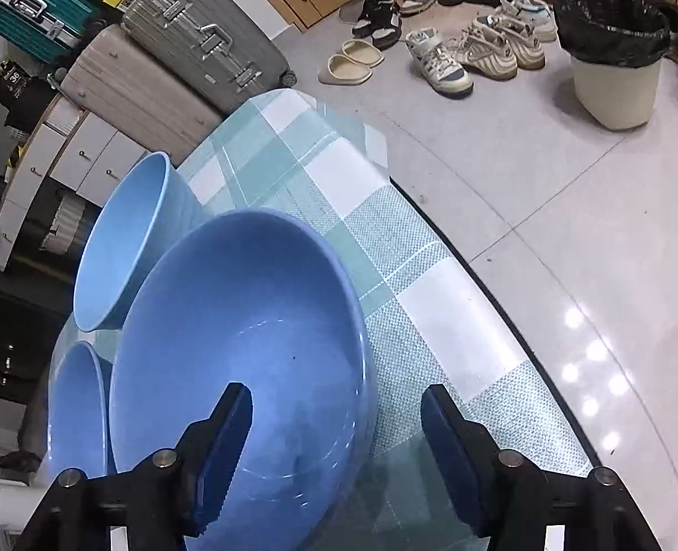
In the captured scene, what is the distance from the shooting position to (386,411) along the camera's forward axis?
6.87 inches

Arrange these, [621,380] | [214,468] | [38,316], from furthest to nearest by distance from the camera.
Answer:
1. [38,316]
2. [621,380]
3. [214,468]

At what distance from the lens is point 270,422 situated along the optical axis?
0.587 feet

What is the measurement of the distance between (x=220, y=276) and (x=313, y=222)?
3.65 inches

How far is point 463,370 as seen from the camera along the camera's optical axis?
162mm

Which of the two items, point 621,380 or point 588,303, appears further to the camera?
point 588,303

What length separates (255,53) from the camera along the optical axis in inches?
43.85

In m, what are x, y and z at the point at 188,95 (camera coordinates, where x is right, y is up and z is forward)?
(-0.579, 0.720, 1.135)

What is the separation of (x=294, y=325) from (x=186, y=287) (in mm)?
67

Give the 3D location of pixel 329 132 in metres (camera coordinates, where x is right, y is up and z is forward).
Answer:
(-0.008, 0.127, 0.289)

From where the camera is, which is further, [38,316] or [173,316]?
[38,316]

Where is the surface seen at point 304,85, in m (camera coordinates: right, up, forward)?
(-0.133, 0.767, 1.242)

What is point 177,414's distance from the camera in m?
0.18

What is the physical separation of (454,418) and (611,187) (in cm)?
73.9

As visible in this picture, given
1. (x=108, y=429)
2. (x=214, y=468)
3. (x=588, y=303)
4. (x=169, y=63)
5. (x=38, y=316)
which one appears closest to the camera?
(x=214, y=468)

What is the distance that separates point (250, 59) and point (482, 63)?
851mm

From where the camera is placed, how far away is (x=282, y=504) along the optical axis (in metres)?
0.14

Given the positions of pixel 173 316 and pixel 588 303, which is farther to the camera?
pixel 588 303

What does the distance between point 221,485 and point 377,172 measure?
0.22 m

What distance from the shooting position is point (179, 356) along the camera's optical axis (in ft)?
0.62

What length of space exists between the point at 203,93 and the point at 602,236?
4.503 ft

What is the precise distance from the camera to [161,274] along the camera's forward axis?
0.587 feet

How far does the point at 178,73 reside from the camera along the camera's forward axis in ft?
3.45
